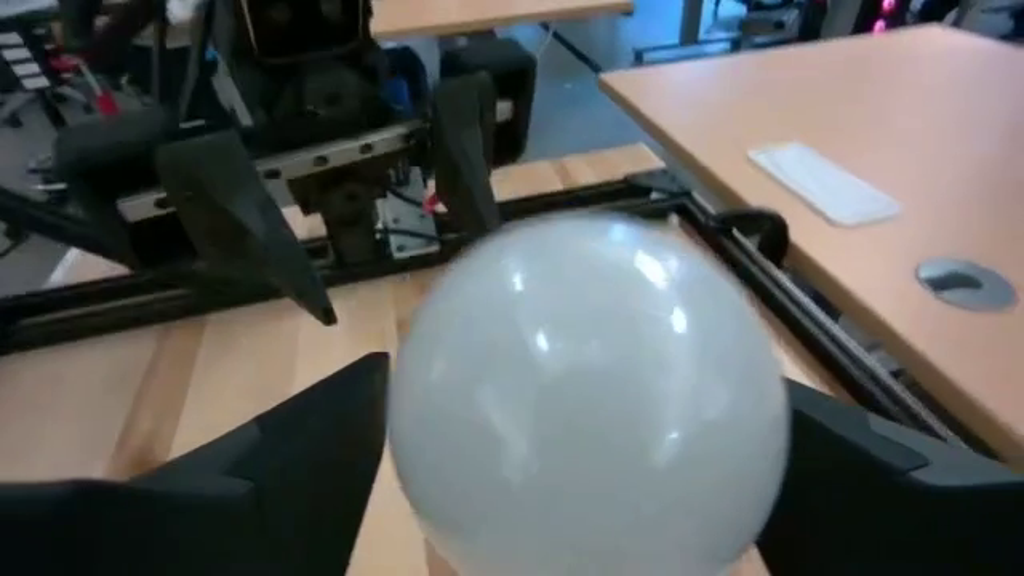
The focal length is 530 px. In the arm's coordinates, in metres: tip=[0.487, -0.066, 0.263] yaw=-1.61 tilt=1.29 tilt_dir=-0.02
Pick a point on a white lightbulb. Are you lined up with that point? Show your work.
White lightbulb: at (584, 384)
Spot straight below the gripper: (560, 374)
Offset right in the picture: about 0.002 m
Offset up in the picture: about -0.029 m
Picture right, in the arm's axes = (cos(yaw), sin(yaw)) = (cos(-1.61), sin(-1.61)) = (-0.039, -0.999)
Picture up, in the arm's axes = (-sin(yaw), cos(yaw)) = (0.999, -0.039)
Move = offset right * picture right + offset up * picture up = 0.002 * (-0.039, -0.999) + (-0.029) * (0.999, -0.039) = (-0.029, -0.001) m
Target = tip + move = (0.487, -0.066) + (-0.029, -0.001) = (0.458, -0.067) m
Length of the move = sqrt((-0.029)^2 + (-0.001)^2) = 0.029 m
Lined up (within 0.02 m)? 0.029 >= 0.02, so no
